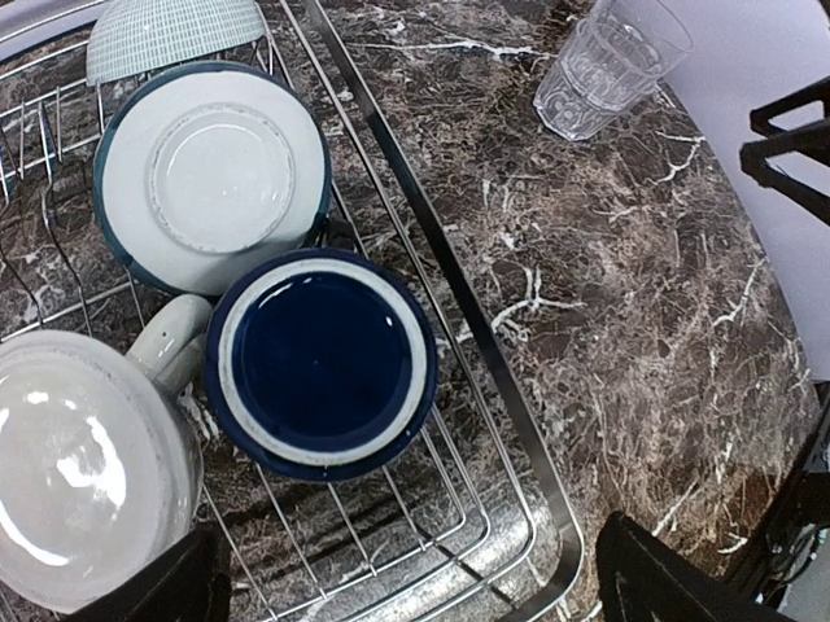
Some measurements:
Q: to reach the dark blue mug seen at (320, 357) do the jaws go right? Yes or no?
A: No.
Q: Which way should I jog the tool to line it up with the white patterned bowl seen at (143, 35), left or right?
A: Left.
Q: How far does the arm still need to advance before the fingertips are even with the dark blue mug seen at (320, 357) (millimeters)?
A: 65 mm.
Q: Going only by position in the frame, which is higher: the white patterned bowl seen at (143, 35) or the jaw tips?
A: The white patterned bowl seen at (143, 35).
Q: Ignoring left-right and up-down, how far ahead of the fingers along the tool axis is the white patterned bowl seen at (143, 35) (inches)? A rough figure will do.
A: 5 in.
